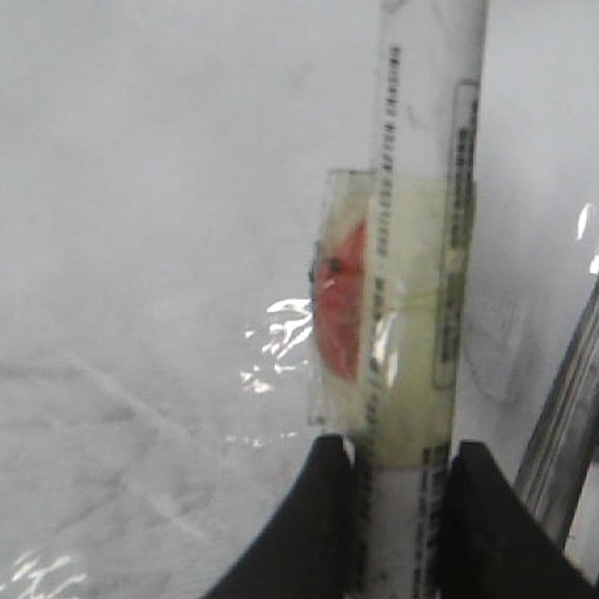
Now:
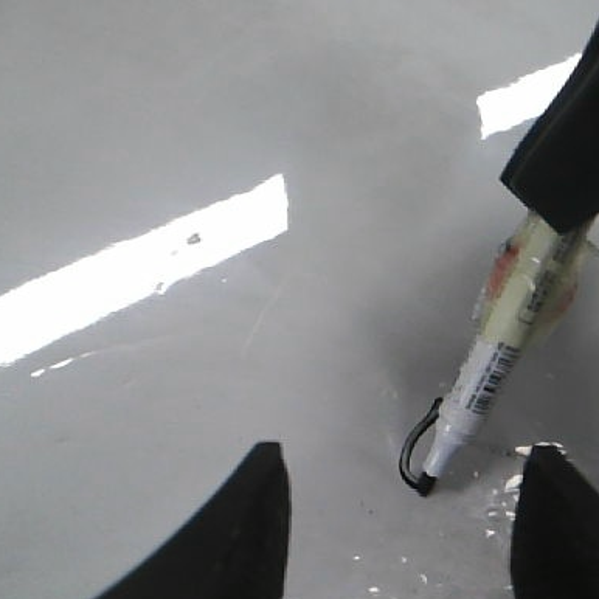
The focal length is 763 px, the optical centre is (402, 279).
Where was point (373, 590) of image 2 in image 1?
out of view
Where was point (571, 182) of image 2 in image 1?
moved
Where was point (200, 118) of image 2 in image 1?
out of view
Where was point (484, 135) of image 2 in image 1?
out of view
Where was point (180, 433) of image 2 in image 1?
out of view
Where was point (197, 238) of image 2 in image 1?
out of view
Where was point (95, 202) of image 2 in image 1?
out of view
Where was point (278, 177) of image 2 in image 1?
out of view
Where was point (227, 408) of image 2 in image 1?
out of view
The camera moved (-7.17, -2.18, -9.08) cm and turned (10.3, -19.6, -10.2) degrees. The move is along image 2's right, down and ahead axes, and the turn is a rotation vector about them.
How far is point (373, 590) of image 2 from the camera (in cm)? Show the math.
Same point in image 1: out of view, so can't triangulate
Depth ≈ 22.5 cm
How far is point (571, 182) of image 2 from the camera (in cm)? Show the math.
Same point in image 1: it moved, so can't triangulate
Depth ≈ 19.2 cm
